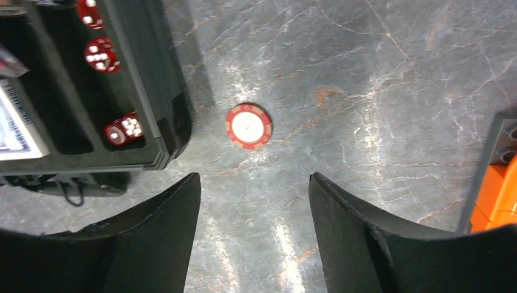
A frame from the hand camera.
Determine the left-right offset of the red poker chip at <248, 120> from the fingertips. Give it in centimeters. 0.6 left
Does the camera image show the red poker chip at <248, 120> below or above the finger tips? above
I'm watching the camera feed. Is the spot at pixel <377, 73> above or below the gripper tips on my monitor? above
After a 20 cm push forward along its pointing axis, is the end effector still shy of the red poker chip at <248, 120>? no
